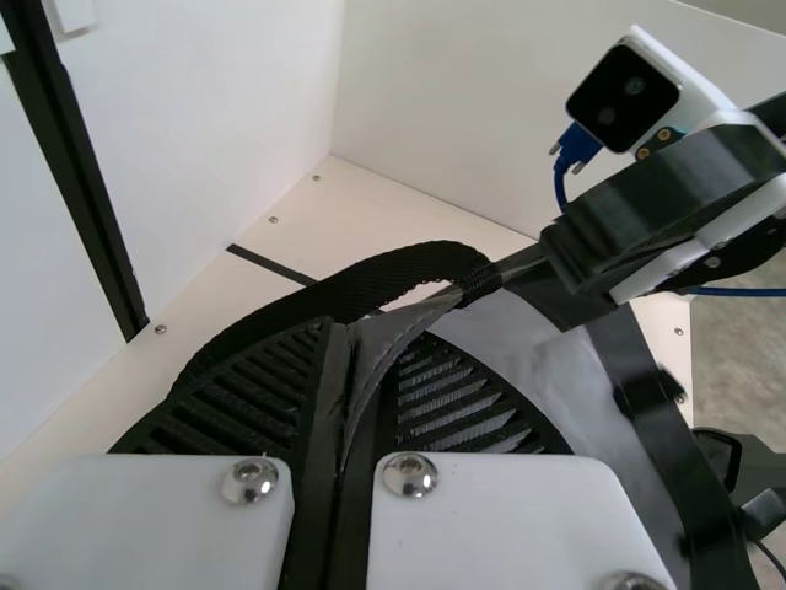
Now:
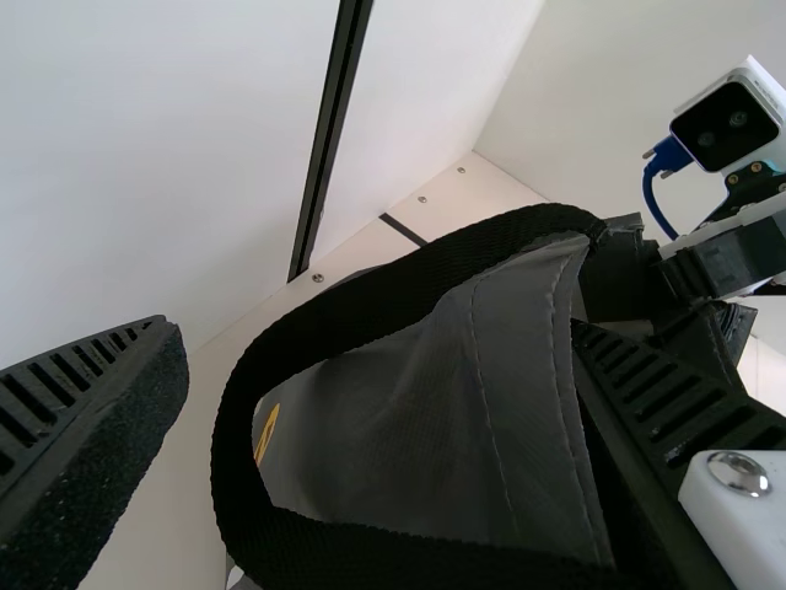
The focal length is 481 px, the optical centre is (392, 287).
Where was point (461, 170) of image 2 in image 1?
[316, 178]
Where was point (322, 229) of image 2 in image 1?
[146, 283]
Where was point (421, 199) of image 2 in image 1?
[272, 220]
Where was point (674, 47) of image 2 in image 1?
[469, 21]
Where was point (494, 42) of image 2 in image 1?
[291, 55]
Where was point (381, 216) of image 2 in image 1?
[229, 249]
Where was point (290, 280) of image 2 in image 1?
[130, 339]
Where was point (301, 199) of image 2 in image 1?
[93, 269]
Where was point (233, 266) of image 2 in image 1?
[33, 351]
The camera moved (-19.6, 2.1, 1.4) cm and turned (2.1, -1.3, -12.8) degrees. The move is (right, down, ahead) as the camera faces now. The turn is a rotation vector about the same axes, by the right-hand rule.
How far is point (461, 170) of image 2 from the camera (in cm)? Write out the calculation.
Match in image 1: (316, 178)
Lens distortion: small
Corrected for the turn = (316, 178) rotated by (-2.1, 1.3, 12.8) degrees = (351, 184)
Shift in x = 351 - 461 = -110 px
Pixels from centre = 351 - 392 = -41 px
Depth = (focal length * move right - pixels from centre * move ahead) / shift = (481 * (-19.6) - (-41) * 1.4) / (-110) = (-9427.6 - (-57.4)) / (-110) = -9370.2 / (-110) = 85.2 cm
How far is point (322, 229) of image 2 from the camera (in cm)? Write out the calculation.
Match in image 1: (146, 283)
Lens distortion: small
Corrected for the turn = (146, 283) rotated by (-2.1, 1.3, 12.8) degrees = (165, 248)
Shift in x = 165 - 322 = -157 px
Pixels from centre = 165 - 392 = -227 px
Depth = (focal length * move right - pixels from centre * move ahead) / shift = (481 * (-19.6) - (-227) * 1.4) / (-157) = (-9427.6 - (-317.8)) / (-157) = -9109.8 / (-157) = 58.0 cm
